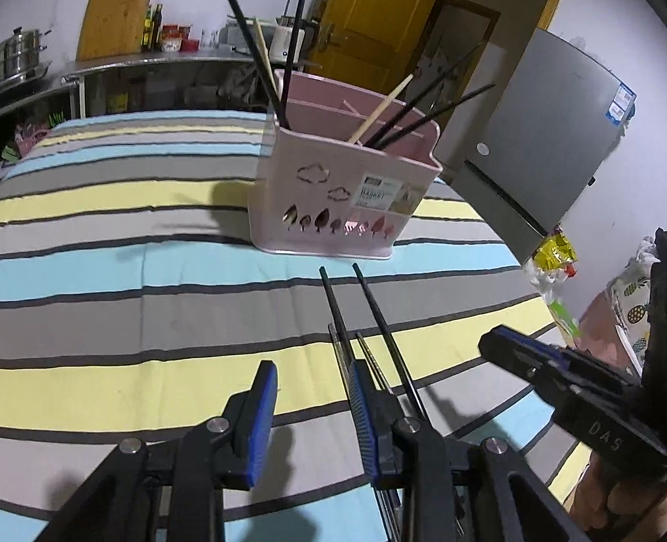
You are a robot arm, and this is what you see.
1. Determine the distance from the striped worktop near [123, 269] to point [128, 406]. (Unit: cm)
~10.7 centimetres
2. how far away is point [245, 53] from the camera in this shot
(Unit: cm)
~109.4 centimetres
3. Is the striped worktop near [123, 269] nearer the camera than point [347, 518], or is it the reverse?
point [347, 518]
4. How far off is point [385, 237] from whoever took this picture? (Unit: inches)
~11.2 inches
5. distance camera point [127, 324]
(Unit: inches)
~6.3 inches
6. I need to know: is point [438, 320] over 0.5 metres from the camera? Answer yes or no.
no
